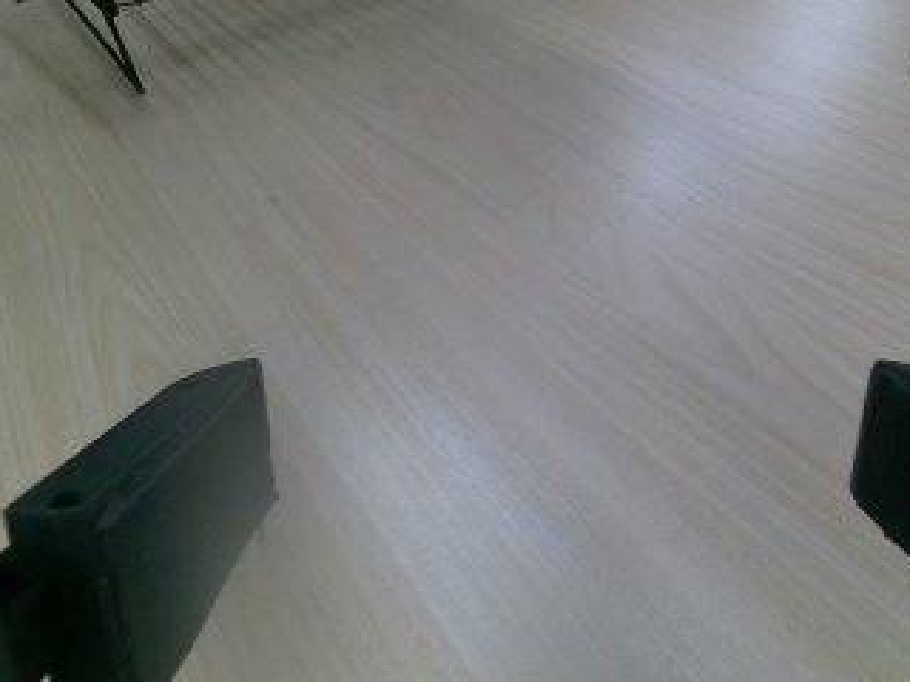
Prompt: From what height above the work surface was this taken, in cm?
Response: 16.7 cm

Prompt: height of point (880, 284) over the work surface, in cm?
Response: 0.0 cm

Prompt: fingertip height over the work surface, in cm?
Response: 7.9 cm

